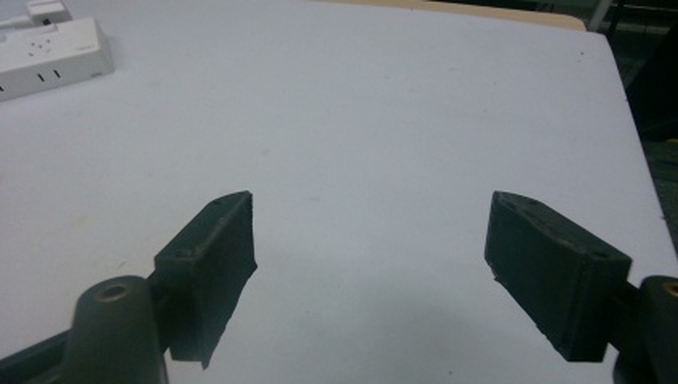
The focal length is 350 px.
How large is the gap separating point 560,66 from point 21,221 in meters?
0.438

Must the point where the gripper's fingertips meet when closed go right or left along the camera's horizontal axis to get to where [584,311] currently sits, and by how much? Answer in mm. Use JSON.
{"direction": "right", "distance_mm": 40}

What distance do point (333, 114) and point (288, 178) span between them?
78 millimetres

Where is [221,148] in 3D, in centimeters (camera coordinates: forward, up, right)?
(26.0, 3.4, -8.7)

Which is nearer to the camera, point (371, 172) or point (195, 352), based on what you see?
point (195, 352)

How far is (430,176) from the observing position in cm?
22.8

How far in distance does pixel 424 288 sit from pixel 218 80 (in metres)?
0.273

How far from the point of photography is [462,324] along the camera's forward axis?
162 millimetres

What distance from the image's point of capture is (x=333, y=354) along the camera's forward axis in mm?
156

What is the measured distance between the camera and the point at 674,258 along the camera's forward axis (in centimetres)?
18.1

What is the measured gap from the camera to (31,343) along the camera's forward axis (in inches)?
6.55

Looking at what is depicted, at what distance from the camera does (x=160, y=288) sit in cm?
6.7

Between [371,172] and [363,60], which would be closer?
[371,172]

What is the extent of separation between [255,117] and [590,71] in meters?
0.298

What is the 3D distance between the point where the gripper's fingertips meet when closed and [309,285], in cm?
8.1

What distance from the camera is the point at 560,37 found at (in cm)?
35.4

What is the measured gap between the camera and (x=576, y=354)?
71 millimetres

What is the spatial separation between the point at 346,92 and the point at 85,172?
0.211 m

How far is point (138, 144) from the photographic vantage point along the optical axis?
27.0 cm

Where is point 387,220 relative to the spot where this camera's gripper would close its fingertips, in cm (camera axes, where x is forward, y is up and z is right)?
(9.3, -0.8, 2.1)

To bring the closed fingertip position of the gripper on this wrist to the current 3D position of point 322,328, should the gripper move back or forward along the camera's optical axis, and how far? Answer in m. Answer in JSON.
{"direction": "forward", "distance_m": 0.051}

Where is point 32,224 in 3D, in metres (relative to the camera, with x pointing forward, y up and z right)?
(0.218, -0.020, -0.193)

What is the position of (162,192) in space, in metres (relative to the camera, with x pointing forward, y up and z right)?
(0.232, 0.000, -0.117)

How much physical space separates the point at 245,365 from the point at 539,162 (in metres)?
0.217

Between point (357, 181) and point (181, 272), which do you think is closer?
point (181, 272)

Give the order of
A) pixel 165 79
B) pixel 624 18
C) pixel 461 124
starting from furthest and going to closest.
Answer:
pixel 624 18, pixel 165 79, pixel 461 124

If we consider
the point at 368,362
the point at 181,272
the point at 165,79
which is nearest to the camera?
the point at 181,272
